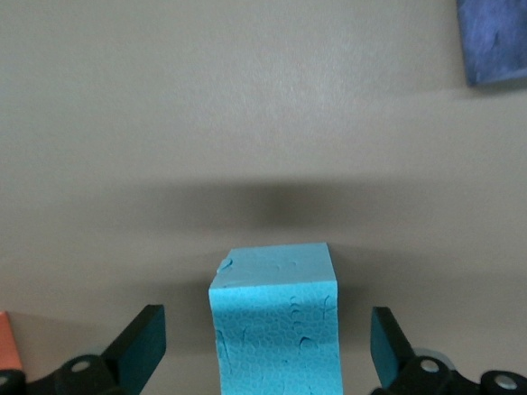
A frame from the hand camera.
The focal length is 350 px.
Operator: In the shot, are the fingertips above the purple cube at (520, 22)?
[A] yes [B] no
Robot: [B] no
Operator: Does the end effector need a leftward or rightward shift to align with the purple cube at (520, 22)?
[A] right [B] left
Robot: [A] right
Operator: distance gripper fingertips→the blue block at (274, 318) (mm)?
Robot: 9 millimetres
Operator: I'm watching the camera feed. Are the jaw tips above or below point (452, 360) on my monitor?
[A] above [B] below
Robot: [A] above
